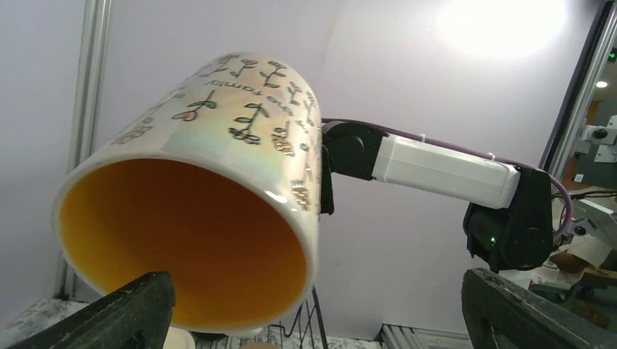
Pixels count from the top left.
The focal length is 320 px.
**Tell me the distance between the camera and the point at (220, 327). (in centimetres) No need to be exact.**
12 cm

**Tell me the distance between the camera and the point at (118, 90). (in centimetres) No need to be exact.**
62 cm

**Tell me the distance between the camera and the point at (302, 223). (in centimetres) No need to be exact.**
9 cm

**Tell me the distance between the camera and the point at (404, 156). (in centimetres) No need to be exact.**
37 cm

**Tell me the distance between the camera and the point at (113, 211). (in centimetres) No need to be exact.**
12 cm

